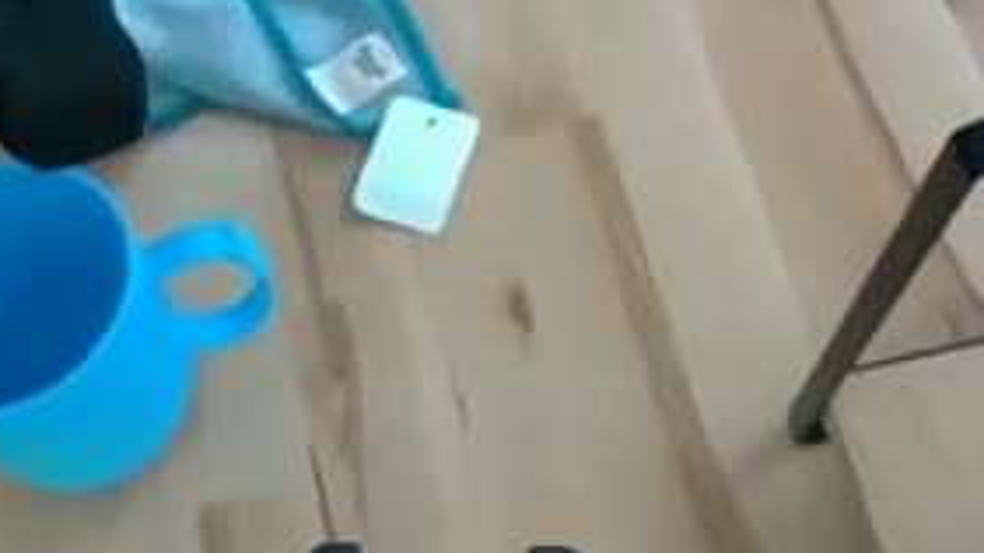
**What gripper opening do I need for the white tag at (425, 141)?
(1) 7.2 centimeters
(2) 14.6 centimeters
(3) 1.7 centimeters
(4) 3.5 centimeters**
4

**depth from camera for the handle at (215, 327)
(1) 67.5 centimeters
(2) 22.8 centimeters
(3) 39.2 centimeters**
3

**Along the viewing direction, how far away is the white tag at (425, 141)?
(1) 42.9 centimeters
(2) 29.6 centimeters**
1

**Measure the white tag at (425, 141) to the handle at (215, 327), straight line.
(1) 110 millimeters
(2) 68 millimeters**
1

